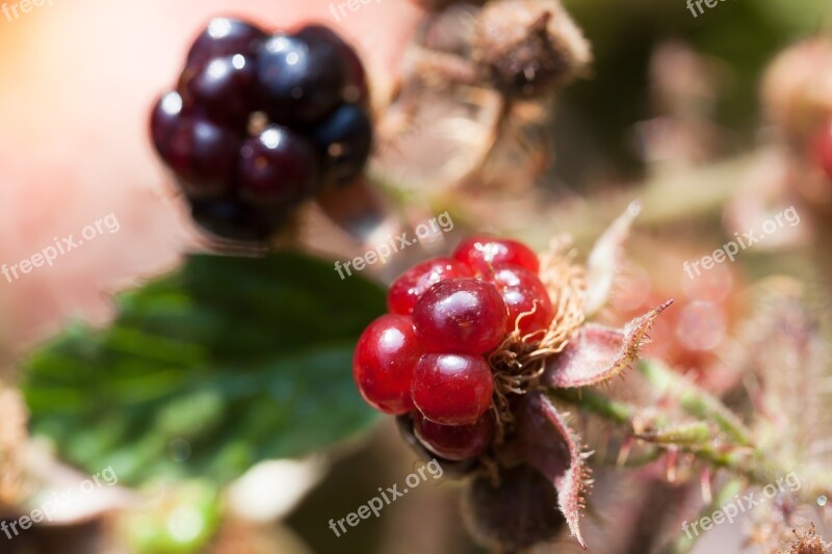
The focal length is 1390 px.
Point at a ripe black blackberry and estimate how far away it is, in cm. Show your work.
Pixel: (263, 124)
Edges: (186, 196), (348, 45)
Apparent span = √((348 − 186)² + (196 − 45)²) = 221 px
Actual span ≈ 1.5 cm
Depth = focal length × actual span / apparent span = 1390 × 1.5 / 221 = 9.4 cm
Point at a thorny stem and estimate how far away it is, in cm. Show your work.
Pixel: (659, 420)
Edges: (553, 389), (786, 472)
Apparent span = √((786 − 553)² + (472 − 389)²) = 247 px
Actual span ≈ 1.5 cm
Depth = focal length × actual span / apparent span = 1390 × 1.5 / 247 = 8.4 cm
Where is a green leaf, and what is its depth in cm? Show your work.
Pixel: (207, 371)
Edges: (32, 418), (382, 312)
Apparent span = √((382 − 32)² + (418 − 312)²) = 366 px
Actual span ≈ 2.7 cm
Depth = focal length × actual span / apparent span = 1390 × 2.7 / 366 = 10.3 cm
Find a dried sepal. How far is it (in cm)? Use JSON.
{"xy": [554, 455], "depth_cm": 7.9}
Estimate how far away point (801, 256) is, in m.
0.113
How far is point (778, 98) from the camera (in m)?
0.111
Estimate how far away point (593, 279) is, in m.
0.086
